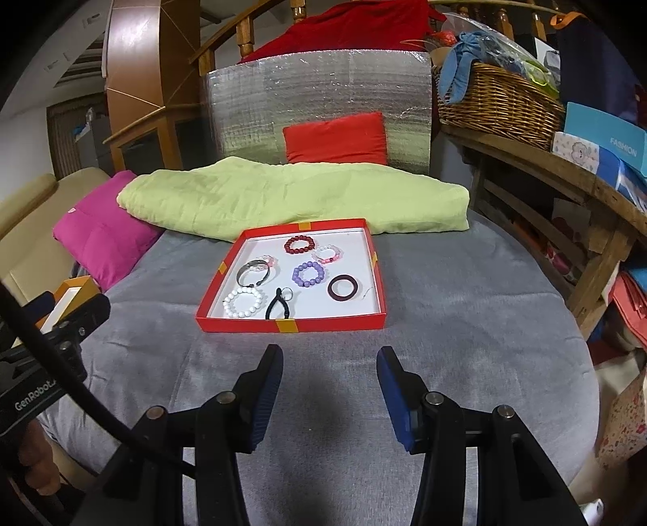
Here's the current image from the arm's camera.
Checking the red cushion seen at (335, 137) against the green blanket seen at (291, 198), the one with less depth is the green blanket.
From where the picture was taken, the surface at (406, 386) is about 8.4 cm away.
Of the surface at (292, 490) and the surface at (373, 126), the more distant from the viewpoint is the surface at (373, 126).
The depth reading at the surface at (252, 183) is 57.9 cm.
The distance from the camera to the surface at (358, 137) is 83.9 cm.
